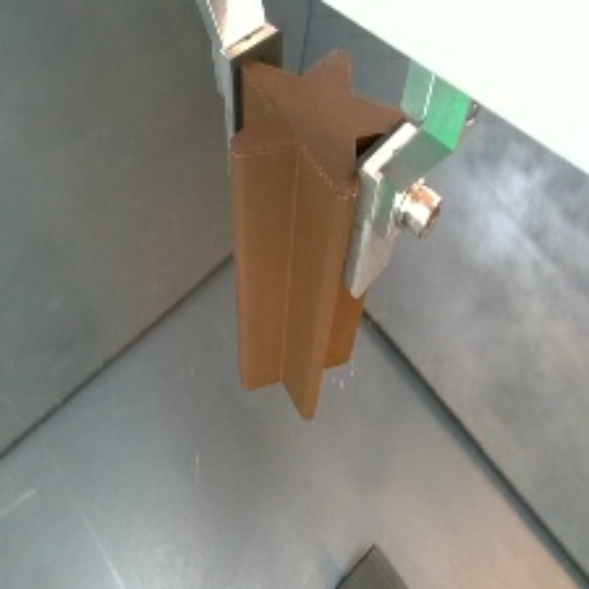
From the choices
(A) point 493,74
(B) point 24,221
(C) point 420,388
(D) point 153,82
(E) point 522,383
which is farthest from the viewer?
(C) point 420,388

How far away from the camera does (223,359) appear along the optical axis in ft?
1.113

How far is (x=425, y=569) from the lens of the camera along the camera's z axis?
0.307m

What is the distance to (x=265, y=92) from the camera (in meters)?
0.130

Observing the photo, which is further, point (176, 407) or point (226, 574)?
point (176, 407)

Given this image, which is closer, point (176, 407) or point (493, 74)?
point (493, 74)

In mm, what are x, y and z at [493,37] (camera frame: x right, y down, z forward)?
(32, -31, 66)

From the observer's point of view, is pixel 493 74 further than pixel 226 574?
No

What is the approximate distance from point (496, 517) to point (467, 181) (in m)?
0.204

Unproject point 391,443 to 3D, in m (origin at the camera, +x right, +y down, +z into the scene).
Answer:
(0.079, 0.092, 0.340)

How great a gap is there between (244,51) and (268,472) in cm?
24.0

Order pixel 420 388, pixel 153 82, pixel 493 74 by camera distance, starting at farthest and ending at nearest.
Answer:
pixel 420 388 → pixel 153 82 → pixel 493 74

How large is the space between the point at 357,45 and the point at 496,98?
31.7cm

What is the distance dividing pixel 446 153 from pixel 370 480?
0.867 feet

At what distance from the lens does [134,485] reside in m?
0.289

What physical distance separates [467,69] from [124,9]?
28.6 centimetres

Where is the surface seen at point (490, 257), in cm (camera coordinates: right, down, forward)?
(15.8, -2.2, 33.6)

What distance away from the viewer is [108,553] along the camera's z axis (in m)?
0.270

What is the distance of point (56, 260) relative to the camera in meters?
0.278

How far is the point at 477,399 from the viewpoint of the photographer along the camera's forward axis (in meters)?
0.341

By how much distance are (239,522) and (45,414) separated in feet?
0.500

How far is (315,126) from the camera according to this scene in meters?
0.123

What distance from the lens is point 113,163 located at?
293 mm
